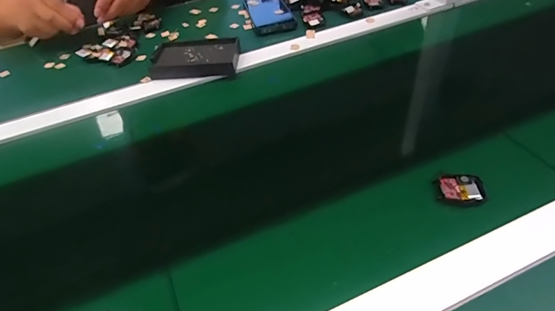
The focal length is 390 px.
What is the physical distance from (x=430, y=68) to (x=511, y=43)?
0.591 feet

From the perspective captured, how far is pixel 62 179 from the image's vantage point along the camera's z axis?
0.91 meters

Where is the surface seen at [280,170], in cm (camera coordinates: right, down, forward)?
(0.7, 4.5, 113.2)

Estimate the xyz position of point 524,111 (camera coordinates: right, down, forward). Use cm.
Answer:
(46.0, -8.2, 73.4)

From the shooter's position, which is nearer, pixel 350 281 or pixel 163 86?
pixel 350 281

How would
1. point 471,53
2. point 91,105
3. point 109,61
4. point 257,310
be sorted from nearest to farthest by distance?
point 257,310 < point 91,105 < point 109,61 < point 471,53

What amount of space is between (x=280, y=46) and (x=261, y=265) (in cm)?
36.3

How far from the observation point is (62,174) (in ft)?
2.98

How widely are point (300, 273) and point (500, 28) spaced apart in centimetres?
53.5

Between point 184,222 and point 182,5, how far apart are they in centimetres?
58.1

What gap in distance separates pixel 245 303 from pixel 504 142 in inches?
14.96

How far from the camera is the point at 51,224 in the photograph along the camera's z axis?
2.899 feet

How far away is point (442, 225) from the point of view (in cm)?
49.8

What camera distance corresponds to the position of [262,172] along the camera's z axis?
1.13 meters

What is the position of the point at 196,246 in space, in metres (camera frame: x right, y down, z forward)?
(-0.231, 0.261, 1.101)

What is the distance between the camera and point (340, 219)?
1.769 feet

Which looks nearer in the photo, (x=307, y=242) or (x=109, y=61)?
(x=307, y=242)

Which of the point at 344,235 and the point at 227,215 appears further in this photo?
the point at 227,215

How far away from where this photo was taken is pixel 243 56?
2.134 ft

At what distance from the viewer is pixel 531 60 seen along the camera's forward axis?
0.67 meters

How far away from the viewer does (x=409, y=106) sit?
93.6 centimetres

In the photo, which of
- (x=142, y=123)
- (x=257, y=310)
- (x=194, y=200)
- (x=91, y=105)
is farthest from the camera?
(x=194, y=200)

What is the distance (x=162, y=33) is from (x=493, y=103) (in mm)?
664
